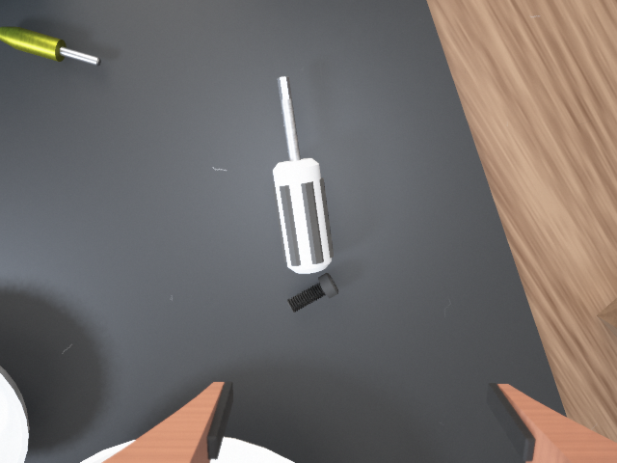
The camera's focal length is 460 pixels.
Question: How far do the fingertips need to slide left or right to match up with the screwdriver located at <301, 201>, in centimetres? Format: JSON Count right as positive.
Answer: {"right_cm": -1.7}

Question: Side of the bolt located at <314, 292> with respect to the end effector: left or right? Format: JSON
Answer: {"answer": "left"}

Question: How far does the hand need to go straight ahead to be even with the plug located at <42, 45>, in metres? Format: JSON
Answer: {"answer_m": 0.116}

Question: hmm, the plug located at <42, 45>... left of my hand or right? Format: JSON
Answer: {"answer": "left"}

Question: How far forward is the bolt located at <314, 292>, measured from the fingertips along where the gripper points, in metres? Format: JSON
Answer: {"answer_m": 0.114}

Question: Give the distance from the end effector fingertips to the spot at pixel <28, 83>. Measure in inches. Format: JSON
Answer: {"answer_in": 8.3}

